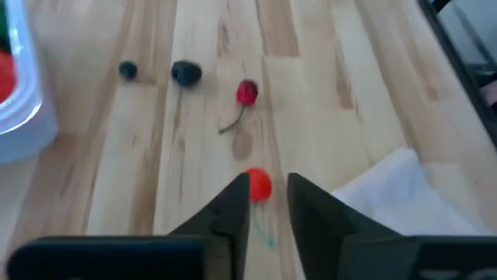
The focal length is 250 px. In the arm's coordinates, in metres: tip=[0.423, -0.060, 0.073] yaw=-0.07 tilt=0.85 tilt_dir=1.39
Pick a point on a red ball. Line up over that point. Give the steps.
Red ball: pixel (261, 185)
Going straight down, the gripper lands at: (250, 224)
Gap right in the picture ≈ 0.006 m
Gap up in the picture ≈ 0.025 m
Picture right, in the arm's axes = (cos(yaw), sin(yaw)) = (cos(-0.07), sin(-0.07)) = (0.998, -0.070)
Picture up, in the arm's axes = (-sin(yaw), cos(yaw)) = (0.070, 0.998)
Move = gap right * picture right + gap up * picture up = 0.006 * (0.998, -0.070) + 0.025 * (0.070, 0.998) = (0.008, 0.025) m
New position = tip + move = (0.423, -0.060) + (0.008, 0.025) = (0.431, -0.035) m
Distance to move = sqrt(0.008^2 + 0.025^2) = 0.026 m
Lined up before moving (within 0.02 m)? 0.026 >= 0.02, so no
